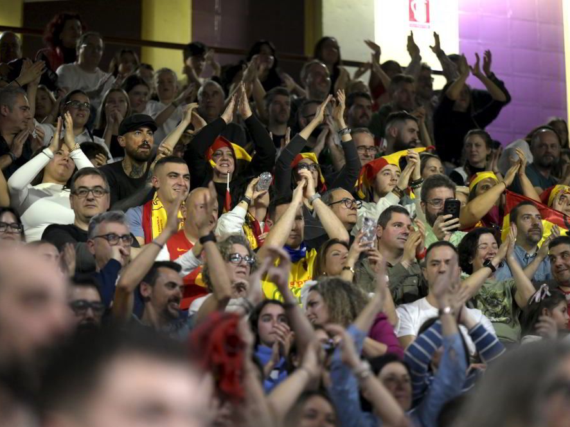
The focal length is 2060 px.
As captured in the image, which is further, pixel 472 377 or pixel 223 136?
pixel 223 136

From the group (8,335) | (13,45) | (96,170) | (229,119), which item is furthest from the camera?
(13,45)

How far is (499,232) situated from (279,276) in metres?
7.27

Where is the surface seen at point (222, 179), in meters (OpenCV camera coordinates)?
(-0.36, -0.20, 12.05)

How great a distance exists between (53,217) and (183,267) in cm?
118

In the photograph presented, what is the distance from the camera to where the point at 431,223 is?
12239mm

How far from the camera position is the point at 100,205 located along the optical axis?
9.87 m

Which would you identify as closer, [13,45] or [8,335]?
[8,335]

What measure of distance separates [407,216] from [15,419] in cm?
854

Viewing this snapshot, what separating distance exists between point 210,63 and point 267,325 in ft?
30.7

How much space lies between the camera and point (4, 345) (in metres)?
2.84

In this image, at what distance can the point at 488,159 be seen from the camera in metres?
15.0

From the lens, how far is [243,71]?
1617cm

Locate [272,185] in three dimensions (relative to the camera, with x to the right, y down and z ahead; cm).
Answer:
(-7, -17, 1254)

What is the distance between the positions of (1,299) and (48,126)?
10.4m

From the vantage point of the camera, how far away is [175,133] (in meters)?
12.4

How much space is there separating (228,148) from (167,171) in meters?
1.31

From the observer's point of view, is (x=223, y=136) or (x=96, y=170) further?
(x=223, y=136)

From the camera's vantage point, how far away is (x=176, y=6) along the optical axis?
65.6 ft

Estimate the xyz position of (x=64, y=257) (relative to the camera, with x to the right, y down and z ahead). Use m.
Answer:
(-0.89, 0.18, 8.37)

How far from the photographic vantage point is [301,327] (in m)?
6.17

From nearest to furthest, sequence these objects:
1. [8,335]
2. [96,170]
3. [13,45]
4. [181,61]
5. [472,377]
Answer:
1. [8,335]
2. [472,377]
3. [96,170]
4. [13,45]
5. [181,61]

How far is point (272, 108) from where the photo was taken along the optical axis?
14.6 m
